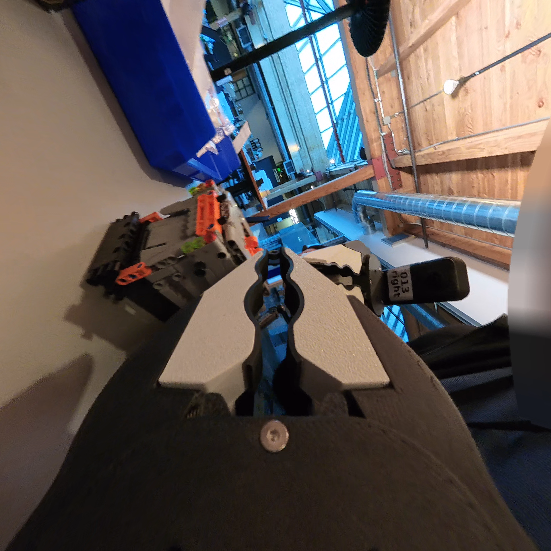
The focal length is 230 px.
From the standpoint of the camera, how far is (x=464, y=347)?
29.6cm

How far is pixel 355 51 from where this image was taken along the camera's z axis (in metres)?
3.316

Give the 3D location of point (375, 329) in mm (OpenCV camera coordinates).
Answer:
(34, 19, 80)

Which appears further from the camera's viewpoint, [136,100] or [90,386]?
[136,100]

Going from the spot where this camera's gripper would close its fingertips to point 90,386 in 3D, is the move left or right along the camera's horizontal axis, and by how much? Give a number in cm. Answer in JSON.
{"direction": "left", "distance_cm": 10.8}

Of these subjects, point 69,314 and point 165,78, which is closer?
point 69,314

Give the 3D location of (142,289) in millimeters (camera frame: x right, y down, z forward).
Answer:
(-105, 11, 182)

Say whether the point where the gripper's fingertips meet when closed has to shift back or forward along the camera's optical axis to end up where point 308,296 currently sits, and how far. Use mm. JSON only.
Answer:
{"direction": "back", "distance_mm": 57}

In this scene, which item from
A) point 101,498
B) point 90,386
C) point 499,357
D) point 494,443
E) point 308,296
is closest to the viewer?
point 101,498

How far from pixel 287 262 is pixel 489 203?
7.986ft

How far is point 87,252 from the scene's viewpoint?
0.168m

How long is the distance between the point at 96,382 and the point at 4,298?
0.213 feet

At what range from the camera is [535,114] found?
197.1cm

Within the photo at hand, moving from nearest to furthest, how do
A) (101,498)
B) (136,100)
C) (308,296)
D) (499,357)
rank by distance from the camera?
1. (101,498)
2. (308,296)
3. (499,357)
4. (136,100)

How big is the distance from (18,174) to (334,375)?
0.209 m

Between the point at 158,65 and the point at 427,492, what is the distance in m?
0.408

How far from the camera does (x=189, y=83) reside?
10.91 inches

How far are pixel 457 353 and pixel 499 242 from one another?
3.443 m

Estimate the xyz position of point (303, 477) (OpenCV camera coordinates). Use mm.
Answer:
(5, 38, 43)

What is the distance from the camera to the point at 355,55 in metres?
3.334

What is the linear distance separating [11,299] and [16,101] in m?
0.145

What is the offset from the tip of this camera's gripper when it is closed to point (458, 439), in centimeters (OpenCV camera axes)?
(4.1, 5.2, -10.0)

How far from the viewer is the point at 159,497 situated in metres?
0.041

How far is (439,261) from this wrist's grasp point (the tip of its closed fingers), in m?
0.191

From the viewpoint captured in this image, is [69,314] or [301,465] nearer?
[301,465]

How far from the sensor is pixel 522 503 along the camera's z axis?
0.189m

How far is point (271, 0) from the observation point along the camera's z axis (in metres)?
4.852
